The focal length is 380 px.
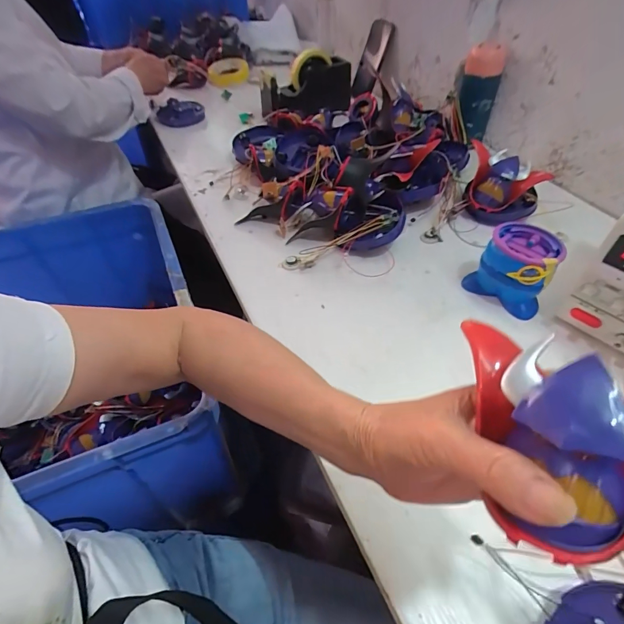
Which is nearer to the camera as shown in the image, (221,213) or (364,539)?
(364,539)

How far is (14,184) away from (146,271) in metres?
0.30

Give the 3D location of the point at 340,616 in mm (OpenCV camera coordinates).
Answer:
(32, 340, 421)

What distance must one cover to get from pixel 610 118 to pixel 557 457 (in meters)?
0.65

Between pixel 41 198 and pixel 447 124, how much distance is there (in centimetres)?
81.6

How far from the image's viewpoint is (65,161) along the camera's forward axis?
2.415ft

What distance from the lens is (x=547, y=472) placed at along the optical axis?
6.36 inches

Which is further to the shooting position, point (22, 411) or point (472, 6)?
point (472, 6)

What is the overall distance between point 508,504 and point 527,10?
0.79m

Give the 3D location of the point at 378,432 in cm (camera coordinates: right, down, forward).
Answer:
(3.8, 7.0, 21.7)

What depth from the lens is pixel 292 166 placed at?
620mm

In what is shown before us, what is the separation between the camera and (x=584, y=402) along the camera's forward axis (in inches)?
6.40

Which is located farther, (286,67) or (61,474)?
(286,67)

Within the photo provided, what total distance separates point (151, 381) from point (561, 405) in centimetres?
29.3

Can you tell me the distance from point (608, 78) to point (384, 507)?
689 millimetres

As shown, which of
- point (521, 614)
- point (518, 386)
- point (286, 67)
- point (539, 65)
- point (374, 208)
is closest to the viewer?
point (518, 386)

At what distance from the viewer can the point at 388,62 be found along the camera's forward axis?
33.63 inches

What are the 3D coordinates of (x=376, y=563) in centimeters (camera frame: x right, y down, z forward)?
(5.2, 20.6, 30.8)

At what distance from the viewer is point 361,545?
0.32 m

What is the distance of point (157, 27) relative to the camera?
3.708 ft

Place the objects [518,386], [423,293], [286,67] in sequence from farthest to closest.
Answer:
[286,67], [423,293], [518,386]

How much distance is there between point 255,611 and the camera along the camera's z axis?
392 millimetres

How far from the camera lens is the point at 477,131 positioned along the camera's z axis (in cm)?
74.3
